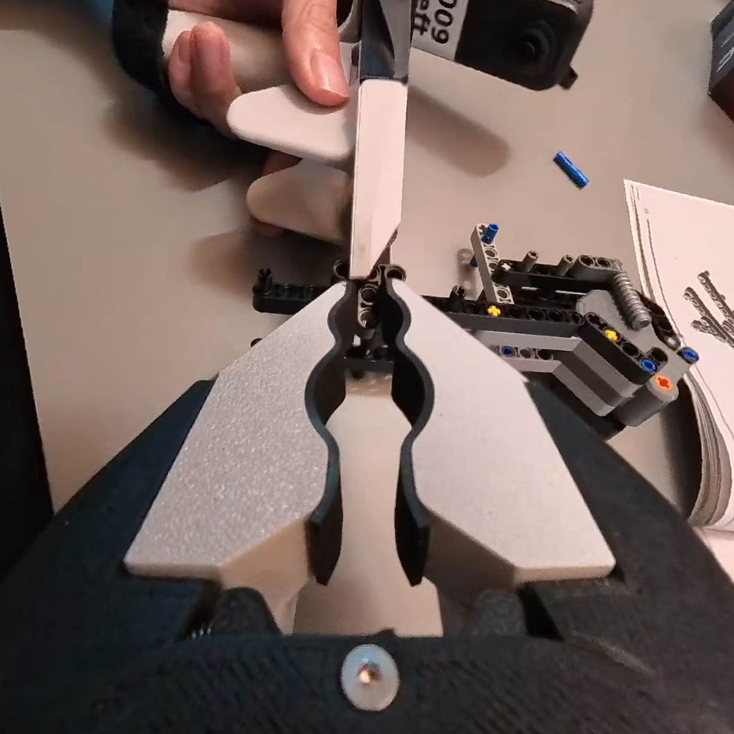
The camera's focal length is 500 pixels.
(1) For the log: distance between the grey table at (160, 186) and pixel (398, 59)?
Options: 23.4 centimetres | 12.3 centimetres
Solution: 12.3 centimetres
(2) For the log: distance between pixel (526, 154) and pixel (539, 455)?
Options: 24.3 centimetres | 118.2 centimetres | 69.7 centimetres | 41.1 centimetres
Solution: 24.3 centimetres
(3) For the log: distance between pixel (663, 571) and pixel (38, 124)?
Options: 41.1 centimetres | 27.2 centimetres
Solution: 27.2 centimetres
